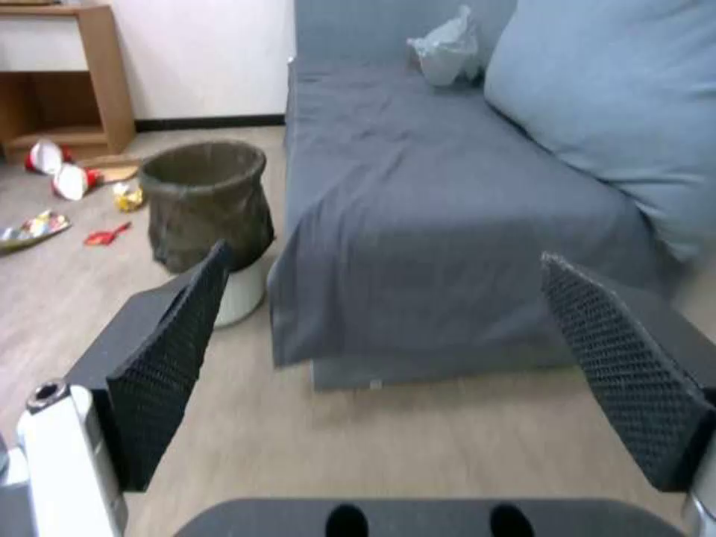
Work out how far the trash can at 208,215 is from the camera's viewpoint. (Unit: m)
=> 0.686 metres
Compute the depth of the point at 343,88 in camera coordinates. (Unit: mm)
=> 1079 millimetres
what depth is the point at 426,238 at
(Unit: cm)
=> 54.3 centimetres
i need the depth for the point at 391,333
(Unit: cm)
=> 58.2 centimetres
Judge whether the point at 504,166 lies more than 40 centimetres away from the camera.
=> yes
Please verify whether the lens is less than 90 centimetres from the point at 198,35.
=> no
